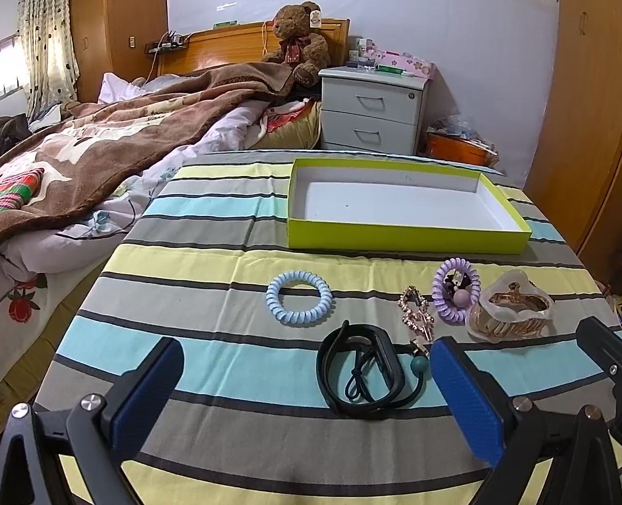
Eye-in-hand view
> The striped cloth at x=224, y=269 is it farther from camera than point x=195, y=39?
no
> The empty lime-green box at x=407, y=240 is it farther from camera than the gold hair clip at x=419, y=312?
yes
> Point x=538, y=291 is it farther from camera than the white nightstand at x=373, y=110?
no
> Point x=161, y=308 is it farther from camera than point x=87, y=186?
no
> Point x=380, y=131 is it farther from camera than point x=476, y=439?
yes
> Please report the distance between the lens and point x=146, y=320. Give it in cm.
21.4 centimetres
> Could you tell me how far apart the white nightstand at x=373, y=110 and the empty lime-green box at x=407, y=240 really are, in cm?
90.7 centimetres
